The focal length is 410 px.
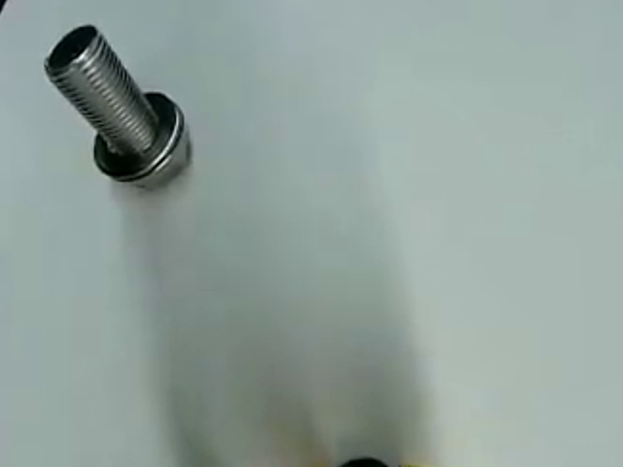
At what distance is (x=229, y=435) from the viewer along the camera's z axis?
119 millimetres

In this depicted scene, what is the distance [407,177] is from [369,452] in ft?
0.316

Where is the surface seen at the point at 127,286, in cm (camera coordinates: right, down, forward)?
(-6.8, 1.7, 13.7)

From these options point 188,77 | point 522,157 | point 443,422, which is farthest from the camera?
point 188,77

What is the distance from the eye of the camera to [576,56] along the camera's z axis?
0.534 feet

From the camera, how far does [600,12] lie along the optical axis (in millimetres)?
177

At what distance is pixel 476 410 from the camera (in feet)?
0.380

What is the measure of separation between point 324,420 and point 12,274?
0.481ft

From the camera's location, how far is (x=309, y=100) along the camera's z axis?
15.6 centimetres

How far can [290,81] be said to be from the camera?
0.160m

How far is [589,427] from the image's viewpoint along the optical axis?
0.359 ft

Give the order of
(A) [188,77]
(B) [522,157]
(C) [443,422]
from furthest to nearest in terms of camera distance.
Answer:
1. (A) [188,77]
2. (B) [522,157]
3. (C) [443,422]

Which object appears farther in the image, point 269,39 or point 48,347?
point 269,39

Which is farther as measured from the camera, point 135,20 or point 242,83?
point 135,20

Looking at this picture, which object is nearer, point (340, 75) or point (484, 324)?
point (484, 324)

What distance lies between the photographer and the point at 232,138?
153 millimetres

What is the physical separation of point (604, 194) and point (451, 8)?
0.116 meters

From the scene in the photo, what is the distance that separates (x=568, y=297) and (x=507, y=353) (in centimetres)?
3.3

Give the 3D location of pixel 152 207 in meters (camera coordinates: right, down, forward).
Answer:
(-0.060, -0.011, 0.146)

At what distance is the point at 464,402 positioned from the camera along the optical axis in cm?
11.7

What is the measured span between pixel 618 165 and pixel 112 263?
215mm

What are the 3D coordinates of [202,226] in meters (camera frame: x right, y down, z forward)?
(-0.039, -0.003, 0.142)

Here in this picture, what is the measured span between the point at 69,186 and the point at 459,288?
0.162 metres
